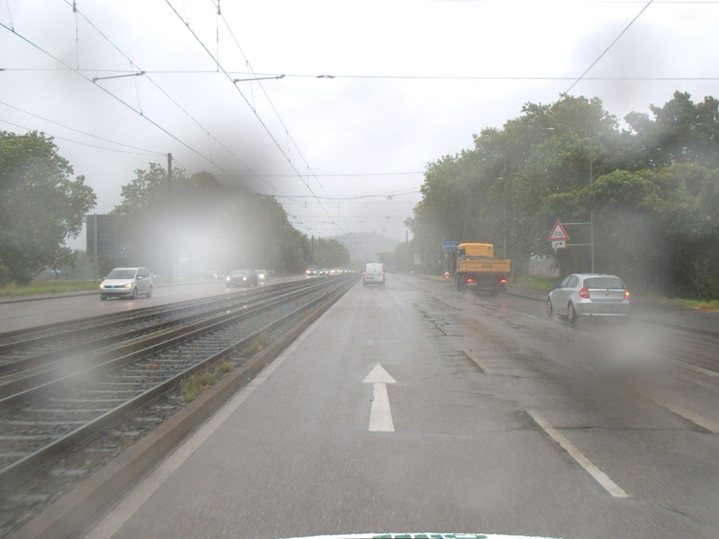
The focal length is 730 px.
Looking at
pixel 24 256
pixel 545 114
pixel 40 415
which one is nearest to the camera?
pixel 40 415

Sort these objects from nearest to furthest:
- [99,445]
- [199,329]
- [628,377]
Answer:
[99,445]
[628,377]
[199,329]

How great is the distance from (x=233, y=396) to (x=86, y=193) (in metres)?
76.9

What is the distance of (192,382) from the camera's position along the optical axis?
945 centimetres

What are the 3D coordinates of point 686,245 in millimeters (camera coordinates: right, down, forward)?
(13166, -939, 28653)

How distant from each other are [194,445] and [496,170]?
7243 cm

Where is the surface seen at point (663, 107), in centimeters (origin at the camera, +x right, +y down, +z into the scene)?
(2084, -1060, 4882)

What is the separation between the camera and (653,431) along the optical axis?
6743 mm

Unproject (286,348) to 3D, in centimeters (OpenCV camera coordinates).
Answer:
(-134, 140, 1350)

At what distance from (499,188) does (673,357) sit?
5351 centimetres

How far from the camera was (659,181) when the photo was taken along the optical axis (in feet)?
94.2

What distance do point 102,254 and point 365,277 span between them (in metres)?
22.0

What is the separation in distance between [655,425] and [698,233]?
23.6 m

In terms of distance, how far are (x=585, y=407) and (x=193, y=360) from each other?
24.5ft

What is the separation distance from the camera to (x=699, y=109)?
47657 millimetres

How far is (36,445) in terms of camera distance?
6.98 m

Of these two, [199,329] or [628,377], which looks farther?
[199,329]

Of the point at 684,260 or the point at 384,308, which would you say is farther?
the point at 684,260

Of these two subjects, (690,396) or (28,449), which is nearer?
(28,449)

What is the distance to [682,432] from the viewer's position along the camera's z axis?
671 centimetres

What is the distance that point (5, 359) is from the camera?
44.2 feet

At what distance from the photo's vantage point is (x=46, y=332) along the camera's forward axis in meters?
18.2

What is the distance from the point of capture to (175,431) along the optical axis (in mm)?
6376
